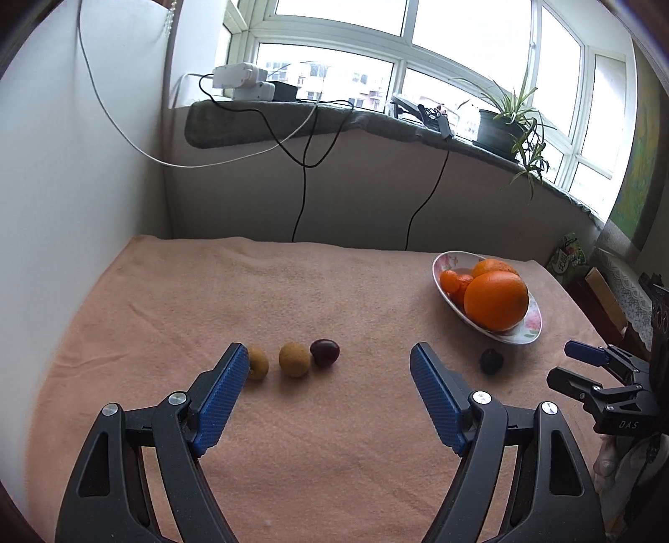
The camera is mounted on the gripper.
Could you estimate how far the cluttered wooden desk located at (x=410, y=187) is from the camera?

This image doesn't seem to have a cluttered wooden desk in it.

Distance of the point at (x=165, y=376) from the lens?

Somewhere near 172 mm.

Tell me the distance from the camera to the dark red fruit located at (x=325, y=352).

208 mm from the camera.

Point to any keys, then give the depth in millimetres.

I can't see the keys here.

